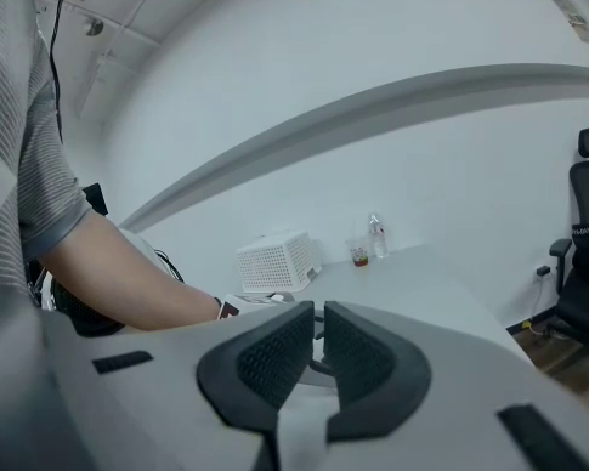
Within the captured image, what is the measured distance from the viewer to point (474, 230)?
25.61 inches

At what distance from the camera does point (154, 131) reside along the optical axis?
114.9cm

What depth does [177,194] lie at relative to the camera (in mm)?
1360

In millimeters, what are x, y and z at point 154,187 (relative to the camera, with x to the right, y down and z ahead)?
(-1112, -348, 1254)

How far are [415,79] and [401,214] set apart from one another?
2.031ft

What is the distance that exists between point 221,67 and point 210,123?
0.365 metres

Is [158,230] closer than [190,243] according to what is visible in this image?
No

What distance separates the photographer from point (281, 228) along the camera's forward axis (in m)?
1.052

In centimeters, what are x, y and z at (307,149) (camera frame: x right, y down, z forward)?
(6.4, -44.2, 88.0)

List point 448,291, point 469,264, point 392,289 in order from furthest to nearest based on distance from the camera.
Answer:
point 469,264
point 392,289
point 448,291

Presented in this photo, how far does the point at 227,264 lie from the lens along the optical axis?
50.77 inches

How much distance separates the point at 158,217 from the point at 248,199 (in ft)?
3.641

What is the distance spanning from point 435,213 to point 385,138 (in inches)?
16.89

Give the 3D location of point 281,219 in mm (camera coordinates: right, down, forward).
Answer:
(-76, -92, 1036)

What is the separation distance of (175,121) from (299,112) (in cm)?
94.4

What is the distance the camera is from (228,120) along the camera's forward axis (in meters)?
0.858

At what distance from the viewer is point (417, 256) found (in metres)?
0.680

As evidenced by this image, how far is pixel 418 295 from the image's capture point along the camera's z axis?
449 mm

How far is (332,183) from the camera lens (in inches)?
34.49

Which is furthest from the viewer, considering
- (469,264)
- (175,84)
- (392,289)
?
(175,84)

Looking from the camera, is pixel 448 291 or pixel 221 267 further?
pixel 221 267

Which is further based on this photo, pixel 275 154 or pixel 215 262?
pixel 215 262

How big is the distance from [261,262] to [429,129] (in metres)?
1.003
